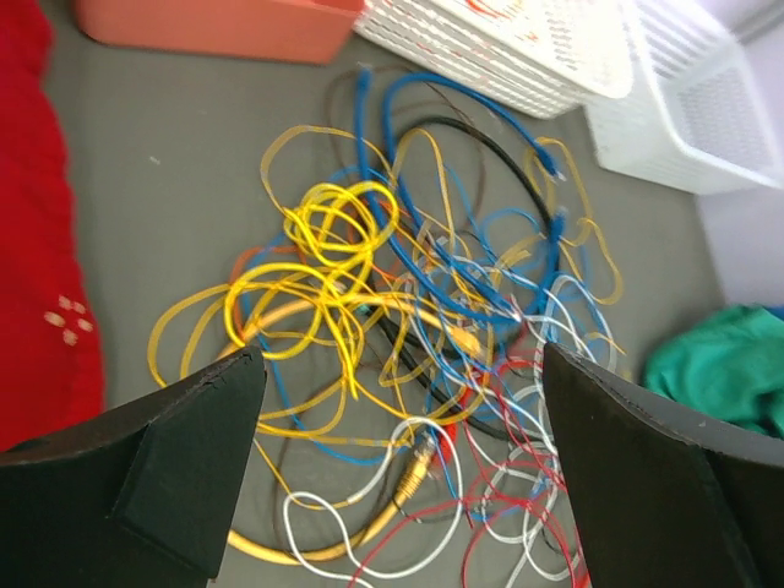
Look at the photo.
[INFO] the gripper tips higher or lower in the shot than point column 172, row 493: higher
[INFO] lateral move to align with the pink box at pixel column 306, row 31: left 7.0 centimeters
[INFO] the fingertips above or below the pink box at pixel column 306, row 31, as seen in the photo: below
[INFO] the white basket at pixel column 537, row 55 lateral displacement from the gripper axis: right 11.7 centimeters
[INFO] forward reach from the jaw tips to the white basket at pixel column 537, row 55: 34.6 centimeters
